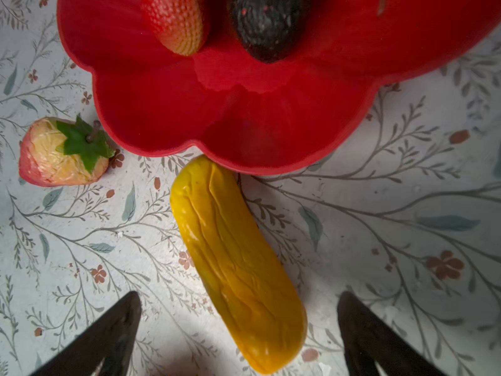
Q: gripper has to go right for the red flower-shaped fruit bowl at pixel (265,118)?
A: yes
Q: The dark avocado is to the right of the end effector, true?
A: yes
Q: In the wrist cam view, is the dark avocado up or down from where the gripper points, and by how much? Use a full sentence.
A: In the eye-in-hand camera, the up/down gap between the gripper's aim and the dark avocado is 10.8 centimetres up.
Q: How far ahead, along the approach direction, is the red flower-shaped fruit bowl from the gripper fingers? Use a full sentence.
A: The along-axis distance from the fingertips to the red flower-shaped fruit bowl works out to 7.6 centimetres.
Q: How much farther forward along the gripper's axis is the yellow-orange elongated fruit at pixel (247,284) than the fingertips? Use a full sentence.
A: The approach-axis offset between the TCP and the yellow-orange elongated fruit at pixel (247,284) is 1.3 centimetres.
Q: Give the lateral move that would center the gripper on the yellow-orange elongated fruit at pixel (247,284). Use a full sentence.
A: The side offset from the fingertips to the yellow-orange elongated fruit at pixel (247,284) works out to 0.5 centimetres to the right.
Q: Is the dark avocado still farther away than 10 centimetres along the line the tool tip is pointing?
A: no
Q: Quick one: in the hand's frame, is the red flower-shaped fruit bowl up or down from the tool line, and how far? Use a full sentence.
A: The up/down offset of the red flower-shaped fruit bowl from the tool axis, in the gripper's frame, is 6.2 centimetres up.
